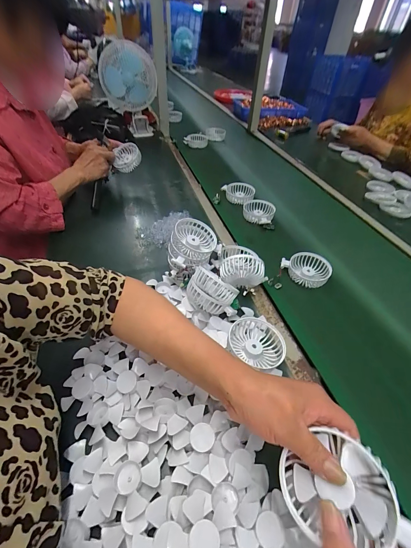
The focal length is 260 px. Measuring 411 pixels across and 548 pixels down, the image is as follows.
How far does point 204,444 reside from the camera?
0.323 metres

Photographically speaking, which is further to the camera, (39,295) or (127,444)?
(127,444)

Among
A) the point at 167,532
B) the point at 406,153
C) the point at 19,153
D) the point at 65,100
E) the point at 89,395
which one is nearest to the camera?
the point at 167,532

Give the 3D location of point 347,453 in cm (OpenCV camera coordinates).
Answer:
(12.8, 16.1, 23.3)

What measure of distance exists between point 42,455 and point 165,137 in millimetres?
1144

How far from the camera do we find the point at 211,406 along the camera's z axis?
0.379 metres

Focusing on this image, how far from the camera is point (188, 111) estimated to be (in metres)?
1.545

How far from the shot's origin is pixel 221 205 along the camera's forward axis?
31.79 inches

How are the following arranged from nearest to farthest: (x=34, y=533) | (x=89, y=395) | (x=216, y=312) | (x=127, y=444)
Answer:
1. (x=34, y=533)
2. (x=127, y=444)
3. (x=89, y=395)
4. (x=216, y=312)

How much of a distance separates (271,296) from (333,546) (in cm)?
39.7

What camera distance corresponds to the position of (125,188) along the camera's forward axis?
84.5 centimetres

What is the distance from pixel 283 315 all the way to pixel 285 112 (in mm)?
1199

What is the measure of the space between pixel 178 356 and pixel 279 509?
21.2cm

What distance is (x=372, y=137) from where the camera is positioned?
1.068 meters

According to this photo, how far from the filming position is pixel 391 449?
392 millimetres

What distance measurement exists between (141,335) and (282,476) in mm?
204

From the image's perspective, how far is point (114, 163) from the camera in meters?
0.760

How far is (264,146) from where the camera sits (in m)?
1.135

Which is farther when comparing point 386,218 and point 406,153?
point 406,153

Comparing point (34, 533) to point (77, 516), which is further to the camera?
point (77, 516)

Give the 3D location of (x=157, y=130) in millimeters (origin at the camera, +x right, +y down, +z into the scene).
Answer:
(-215, -636, 1155)

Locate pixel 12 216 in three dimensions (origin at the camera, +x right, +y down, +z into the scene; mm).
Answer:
(-415, -125, 560)

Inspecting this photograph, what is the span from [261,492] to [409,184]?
1.051 meters
